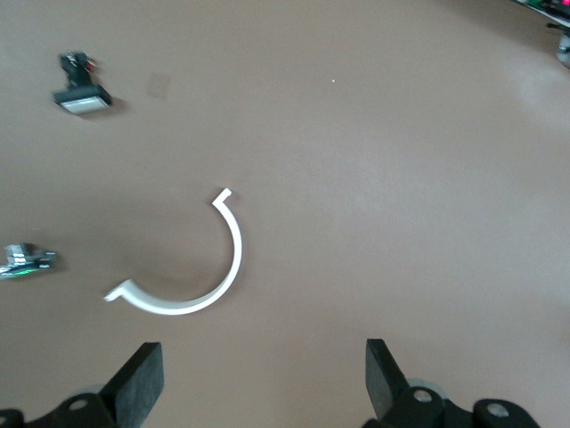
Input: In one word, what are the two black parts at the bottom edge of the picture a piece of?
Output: Gripper
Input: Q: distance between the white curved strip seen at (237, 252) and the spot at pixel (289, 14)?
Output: 0.300 metres
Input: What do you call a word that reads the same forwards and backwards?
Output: A palindrome
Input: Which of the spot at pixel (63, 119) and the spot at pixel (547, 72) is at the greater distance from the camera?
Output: the spot at pixel (547, 72)
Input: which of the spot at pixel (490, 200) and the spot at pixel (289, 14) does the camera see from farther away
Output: the spot at pixel (490, 200)
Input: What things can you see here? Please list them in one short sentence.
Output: A white curved piece, black gripper fingers, and a few small dark devices are on or above a plain beige surface.
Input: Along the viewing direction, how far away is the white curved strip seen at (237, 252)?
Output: 0.428 metres
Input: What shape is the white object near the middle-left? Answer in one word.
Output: Arc
